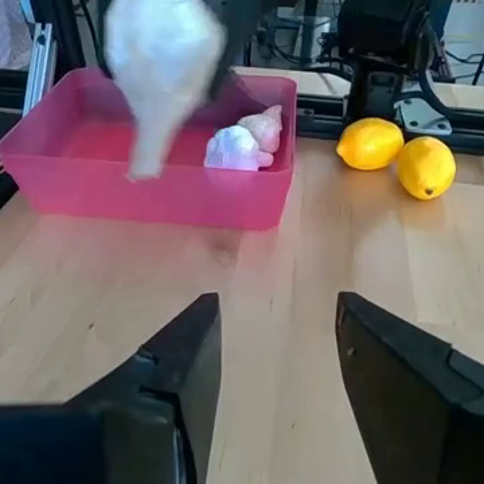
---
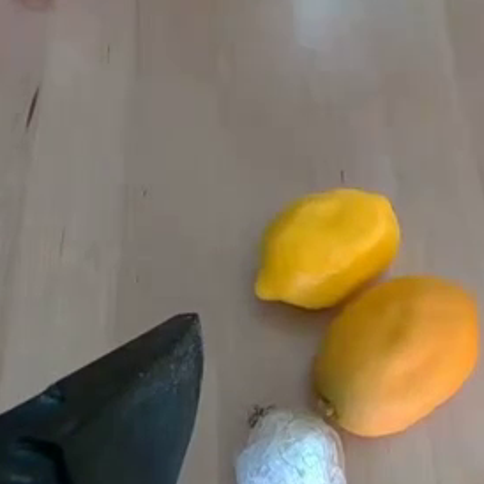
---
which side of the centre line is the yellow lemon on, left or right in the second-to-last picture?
right
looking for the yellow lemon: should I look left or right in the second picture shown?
right
